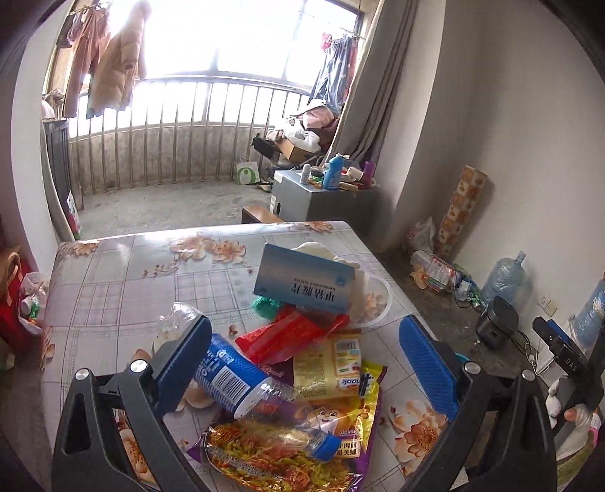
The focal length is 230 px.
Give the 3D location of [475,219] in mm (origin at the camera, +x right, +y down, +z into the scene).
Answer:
(1331, -263, 1419)

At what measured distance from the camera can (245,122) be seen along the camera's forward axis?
1.998 meters

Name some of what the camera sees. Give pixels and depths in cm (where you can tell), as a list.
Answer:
- blue box [303,280]: 31.3 cm
- blue label [242,382]: 19.2 cm
- yellow snack packet [333,363]: 26.9 cm
- red wrapper [287,333]: 27.9 cm
- floral table [125,273]: 34.1 cm
- noodle packet [280,454]

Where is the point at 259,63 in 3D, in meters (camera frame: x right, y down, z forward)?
(-0.448, -1.974, 1.780)

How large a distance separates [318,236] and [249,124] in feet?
6.544

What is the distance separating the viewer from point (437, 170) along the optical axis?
1.411 metres

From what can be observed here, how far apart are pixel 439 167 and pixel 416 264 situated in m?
0.739

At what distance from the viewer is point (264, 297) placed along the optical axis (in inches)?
12.91

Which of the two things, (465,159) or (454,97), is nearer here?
(454,97)

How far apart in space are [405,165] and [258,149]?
118.1cm

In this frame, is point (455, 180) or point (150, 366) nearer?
point (150, 366)

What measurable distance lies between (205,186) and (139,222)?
0.839 meters

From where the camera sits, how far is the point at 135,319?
0.276m

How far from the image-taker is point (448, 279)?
1.295 m

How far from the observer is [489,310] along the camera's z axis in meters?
0.972

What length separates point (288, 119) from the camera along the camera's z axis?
5.358 ft

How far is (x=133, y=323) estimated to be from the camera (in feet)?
0.885
